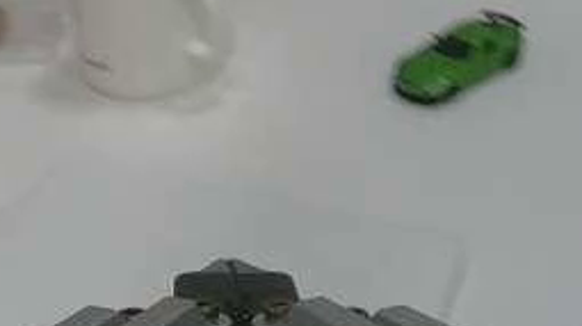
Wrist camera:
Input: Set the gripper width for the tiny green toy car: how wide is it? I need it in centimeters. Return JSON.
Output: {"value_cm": 3.4}
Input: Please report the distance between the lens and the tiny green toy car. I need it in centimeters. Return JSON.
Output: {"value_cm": 49.5}
